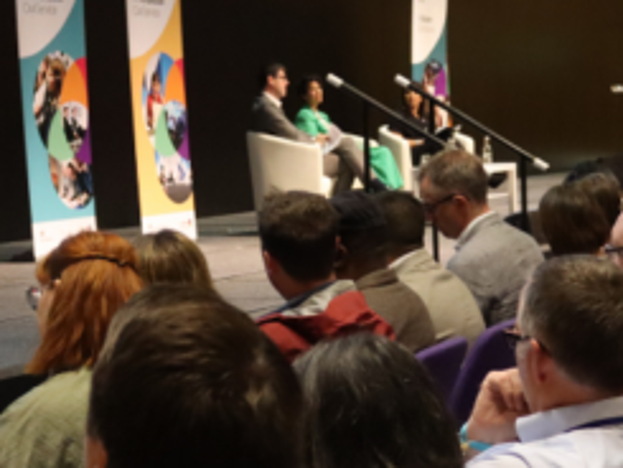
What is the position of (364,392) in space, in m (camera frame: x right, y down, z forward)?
(0.06, 0.18, 1.67)

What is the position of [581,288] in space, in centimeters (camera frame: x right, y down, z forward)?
(40, 8, 210)

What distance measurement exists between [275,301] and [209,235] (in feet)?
11.2

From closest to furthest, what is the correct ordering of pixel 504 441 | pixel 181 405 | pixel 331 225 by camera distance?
pixel 181 405 < pixel 504 441 < pixel 331 225

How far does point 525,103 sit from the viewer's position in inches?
574

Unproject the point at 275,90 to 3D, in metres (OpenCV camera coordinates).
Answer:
(-0.25, -1.00, 9.83)

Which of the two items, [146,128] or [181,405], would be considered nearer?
[181,405]

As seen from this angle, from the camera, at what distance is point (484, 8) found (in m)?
13.8

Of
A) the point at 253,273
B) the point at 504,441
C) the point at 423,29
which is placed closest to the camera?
the point at 504,441

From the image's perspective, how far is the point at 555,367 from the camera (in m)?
2.12

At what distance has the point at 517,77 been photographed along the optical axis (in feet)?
47.3

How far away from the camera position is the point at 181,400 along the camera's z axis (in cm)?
121

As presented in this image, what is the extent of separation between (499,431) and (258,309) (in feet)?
10.8

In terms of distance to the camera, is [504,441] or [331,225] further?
[331,225]

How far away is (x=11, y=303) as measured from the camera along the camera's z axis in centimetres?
582

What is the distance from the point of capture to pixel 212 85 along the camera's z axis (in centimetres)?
1020

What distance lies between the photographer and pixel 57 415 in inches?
97.1

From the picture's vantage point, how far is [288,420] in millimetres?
1251

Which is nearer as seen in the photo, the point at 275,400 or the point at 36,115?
the point at 275,400

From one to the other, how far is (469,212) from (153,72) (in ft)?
13.3

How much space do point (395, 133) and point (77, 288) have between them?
8710mm

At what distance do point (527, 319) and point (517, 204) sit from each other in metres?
9.06

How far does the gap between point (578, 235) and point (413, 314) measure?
2.55ft
